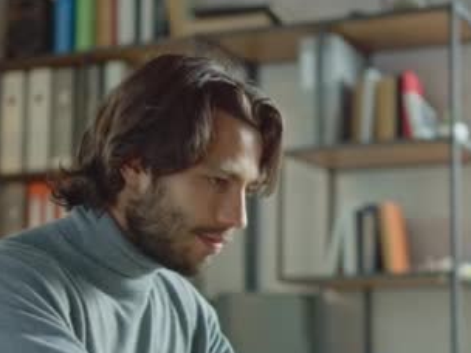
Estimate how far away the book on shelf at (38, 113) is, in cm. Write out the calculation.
Edges: (40, 67), (37, 170)
Physical span ≈ 33.0 cm
Span in the image = √((40 - 37)² + (170 - 67)²) = 103 px
Focal length ≈ 1210 px
Distance = focal length × physical span / span in the image = 1210 × 33.0 / 103 = 387.7 cm
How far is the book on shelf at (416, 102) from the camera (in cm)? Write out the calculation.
Edges: (413, 70), (416, 139)
Physical span ≈ 19.7 cm
Span in the image = √((416 - 413)² + (139 - 70)²) = 69 px
Distance = focal length × physical span / span in the image = 1210 × 19.7 / 69 = 345.5 cm
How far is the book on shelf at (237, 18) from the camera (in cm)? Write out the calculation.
Edges: (191, 21), (277, 15)
Physical span ≈ 26.4 cm
Span in the image = √((277 - 191)² + (21 - 15)²) = 86 px
Distance = focal length × physical span / span in the image = 1210 × 26.4 / 86 = 371.4 cm
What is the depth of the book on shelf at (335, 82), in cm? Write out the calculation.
Edges: (330, 33), (330, 144)
Physical span ≈ 32.6 cm
Span in the image = 144 - 33 = 111 px
Distance = focal length × physical span / span in the image = 1210 × 32.6 / 111 = 355.4 cm
